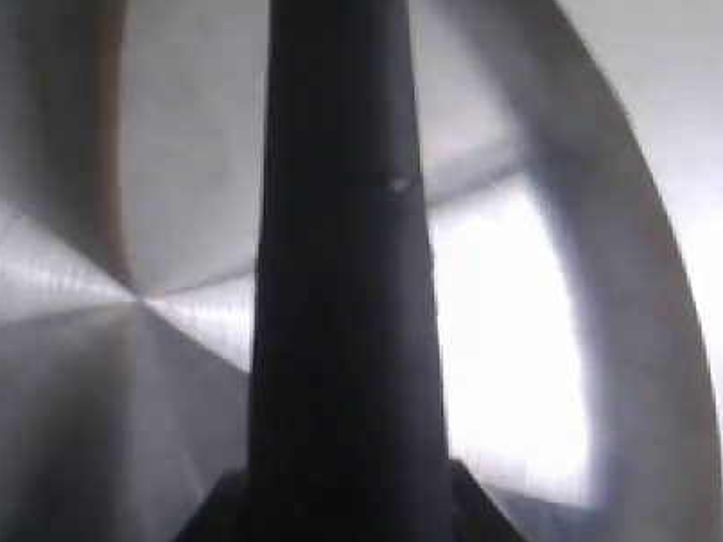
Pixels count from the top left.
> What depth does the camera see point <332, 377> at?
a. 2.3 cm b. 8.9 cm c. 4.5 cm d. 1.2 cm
b
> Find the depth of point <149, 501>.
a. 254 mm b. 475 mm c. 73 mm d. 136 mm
d
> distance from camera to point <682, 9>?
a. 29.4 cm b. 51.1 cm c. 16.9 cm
a
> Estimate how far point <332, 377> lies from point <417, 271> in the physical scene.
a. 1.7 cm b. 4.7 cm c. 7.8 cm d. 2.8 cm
a
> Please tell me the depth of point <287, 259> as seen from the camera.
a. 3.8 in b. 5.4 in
a
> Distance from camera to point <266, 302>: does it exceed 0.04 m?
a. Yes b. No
a
